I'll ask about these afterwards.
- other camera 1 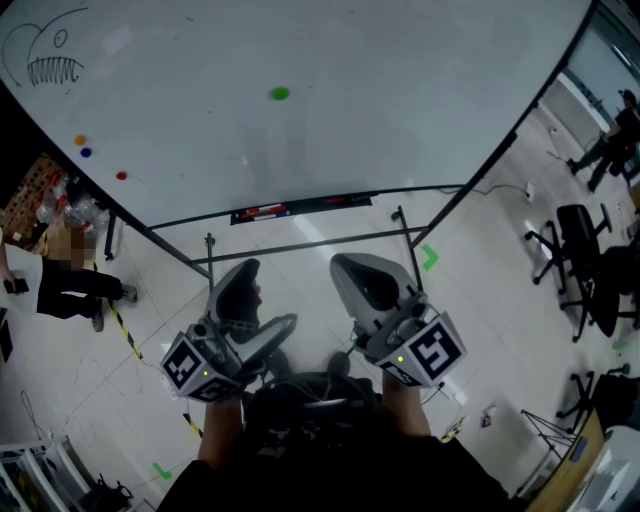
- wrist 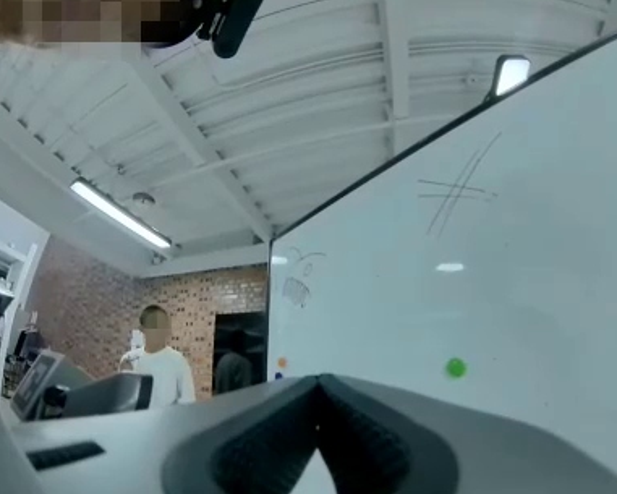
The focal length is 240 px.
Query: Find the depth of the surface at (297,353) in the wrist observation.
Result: 23.4 inches
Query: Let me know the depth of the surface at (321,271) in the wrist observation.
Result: 24.5 inches
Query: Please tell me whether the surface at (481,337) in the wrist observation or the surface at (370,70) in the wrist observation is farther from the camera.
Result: the surface at (370,70) in the wrist observation
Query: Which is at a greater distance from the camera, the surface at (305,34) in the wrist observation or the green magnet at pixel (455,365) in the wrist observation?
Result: the surface at (305,34) in the wrist observation
